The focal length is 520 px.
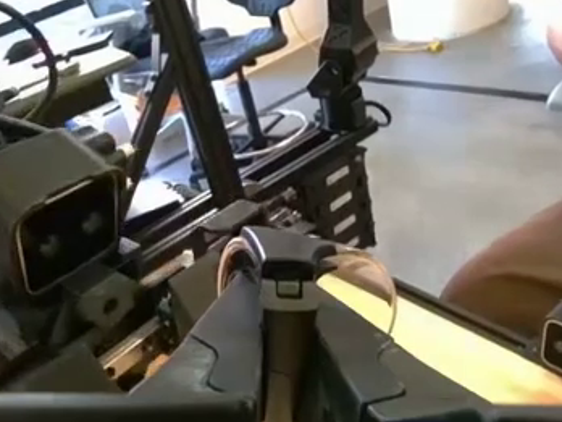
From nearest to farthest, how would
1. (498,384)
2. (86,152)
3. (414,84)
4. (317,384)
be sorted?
(317,384), (86,152), (498,384), (414,84)

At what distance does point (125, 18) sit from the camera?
8.230ft

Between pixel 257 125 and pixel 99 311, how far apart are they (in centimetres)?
206.3

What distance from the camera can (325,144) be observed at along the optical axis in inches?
31.30

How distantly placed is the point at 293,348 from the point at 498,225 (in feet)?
5.952

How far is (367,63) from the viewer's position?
77.5cm

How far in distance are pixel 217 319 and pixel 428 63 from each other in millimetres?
3299

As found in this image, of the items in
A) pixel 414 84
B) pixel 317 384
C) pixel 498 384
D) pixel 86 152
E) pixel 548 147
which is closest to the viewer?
pixel 317 384

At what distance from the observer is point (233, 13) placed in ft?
9.232

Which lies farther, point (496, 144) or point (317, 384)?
point (496, 144)

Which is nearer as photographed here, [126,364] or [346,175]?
[126,364]

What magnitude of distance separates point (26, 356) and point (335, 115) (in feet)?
2.241

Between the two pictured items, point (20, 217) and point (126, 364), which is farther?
point (126, 364)

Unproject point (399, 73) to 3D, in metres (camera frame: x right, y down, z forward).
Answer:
(0.673, -0.796, 3.137)

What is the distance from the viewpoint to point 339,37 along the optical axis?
0.735 meters

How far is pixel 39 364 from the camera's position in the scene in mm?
176

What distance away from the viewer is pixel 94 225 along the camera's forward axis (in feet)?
0.635

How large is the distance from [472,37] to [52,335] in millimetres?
3555

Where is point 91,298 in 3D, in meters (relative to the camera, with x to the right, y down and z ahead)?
(-0.073, 0.034, 0.193)

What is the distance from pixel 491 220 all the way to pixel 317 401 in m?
1.837

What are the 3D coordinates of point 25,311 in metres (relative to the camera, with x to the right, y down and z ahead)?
(-0.099, 0.039, 0.190)

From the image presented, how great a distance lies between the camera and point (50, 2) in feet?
9.415

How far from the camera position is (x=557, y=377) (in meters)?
0.416
